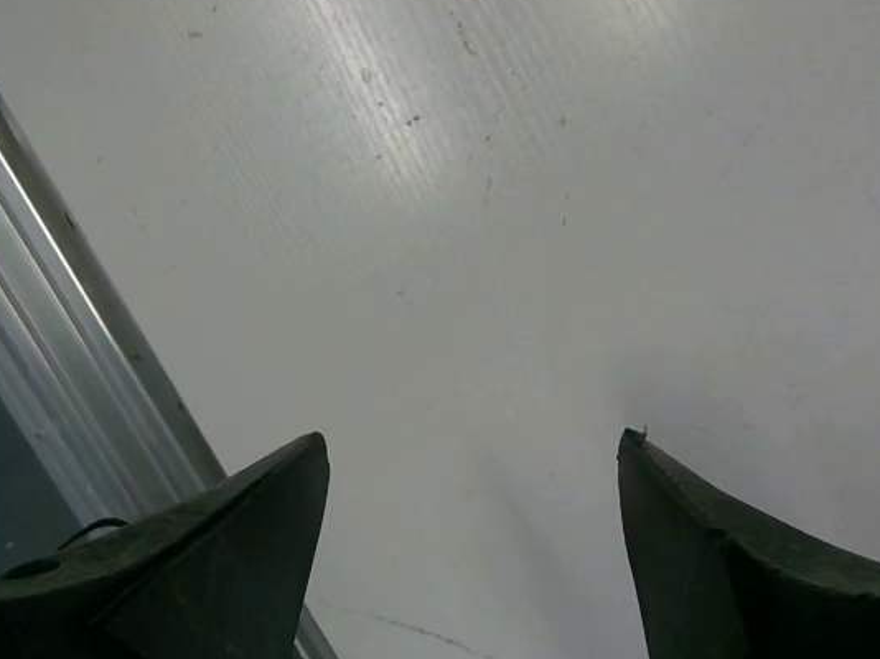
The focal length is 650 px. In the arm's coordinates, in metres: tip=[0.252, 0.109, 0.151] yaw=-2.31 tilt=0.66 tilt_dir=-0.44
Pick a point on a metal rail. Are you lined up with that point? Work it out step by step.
Metal rail: pixel (68, 371)
Going straight down, the gripper lands at: (557, 331)
Gap right in the image ≈ -0.264 m
Gap up in the image ≈ -0.031 m
Image right, in the arm's axes = (cos(yaw), sin(yaw)) = (cos(-2.31), sin(-2.31)) = (-0.674, -0.739)
Image up, in the arm's axes = (-sin(yaw), cos(yaw)) = (0.739, -0.674)
Move = gap right × image right + gap up × image up = -0.264 × (-0.674, -0.739) + (-0.031) × (0.739, -0.674) = (0.155, 0.216) m
Target = tip + move = (0.252, 0.109) + (0.155, 0.216) = (0.407, 0.325) m
Distance to move = √(0.155² + 0.216²) = 0.266 m
Lined up (within 0.02 m)? 0.266 ≥ 0.02, so no
